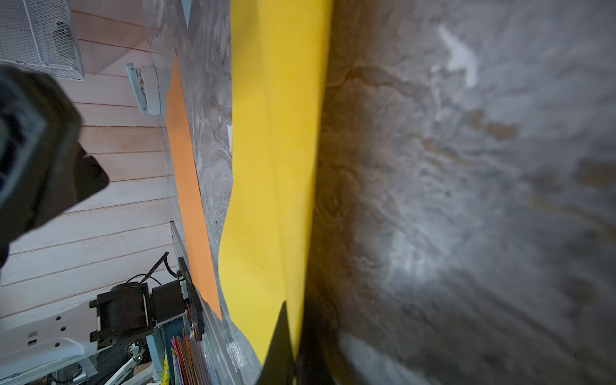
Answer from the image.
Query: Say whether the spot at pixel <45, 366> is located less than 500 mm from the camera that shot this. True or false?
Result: True.
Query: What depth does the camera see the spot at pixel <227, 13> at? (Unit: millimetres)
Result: 119 mm.
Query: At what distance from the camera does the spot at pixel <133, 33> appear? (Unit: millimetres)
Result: 558 mm.
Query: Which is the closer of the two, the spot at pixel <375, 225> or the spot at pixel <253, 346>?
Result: The spot at pixel <375, 225>.
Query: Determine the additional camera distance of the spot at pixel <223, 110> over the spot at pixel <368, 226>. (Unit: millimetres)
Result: 84 mm.
